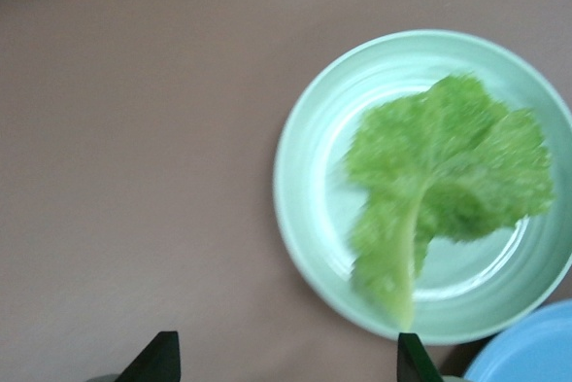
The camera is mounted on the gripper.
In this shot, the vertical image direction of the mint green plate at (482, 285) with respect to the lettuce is down.
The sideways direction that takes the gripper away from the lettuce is left.
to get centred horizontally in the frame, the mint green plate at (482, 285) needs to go left.
